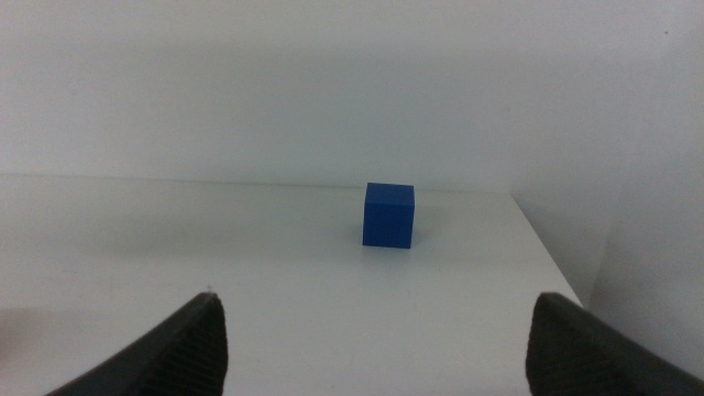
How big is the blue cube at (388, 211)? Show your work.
True size ≈ 6.7 cm
Opposite edges: (386, 246), (391, 184)
Apparent size = √((391 - 386)² + (246 - 184)²) = 62 px
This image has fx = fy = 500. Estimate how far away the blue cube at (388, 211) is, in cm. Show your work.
Distance from the camera = focal length · true size / apparent size = 500 · 6.7 / 62 = 54.0 cm
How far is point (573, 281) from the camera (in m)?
0.712
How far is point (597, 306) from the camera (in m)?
0.695
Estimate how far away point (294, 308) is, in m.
0.421
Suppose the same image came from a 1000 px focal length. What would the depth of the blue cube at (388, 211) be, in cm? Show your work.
Distance from the camera = focal length · true size / apparent size = 1000 · 6.7 / 62 = 108.1 cm
